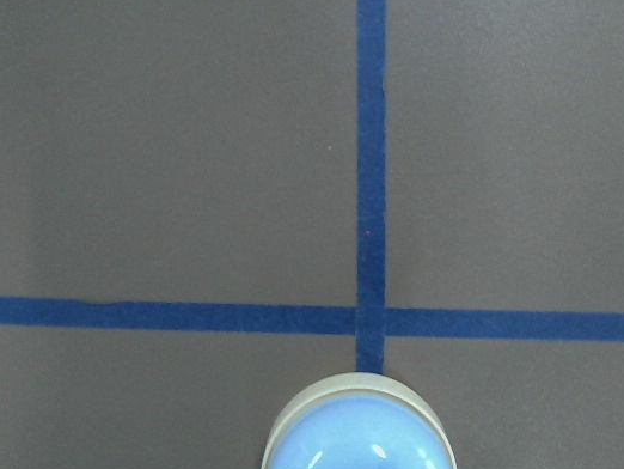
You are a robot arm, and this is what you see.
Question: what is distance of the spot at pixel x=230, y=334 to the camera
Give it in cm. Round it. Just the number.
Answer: 20

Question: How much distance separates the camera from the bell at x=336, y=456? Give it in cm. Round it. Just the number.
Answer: 17

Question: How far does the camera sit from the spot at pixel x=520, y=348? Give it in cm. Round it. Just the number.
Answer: 19

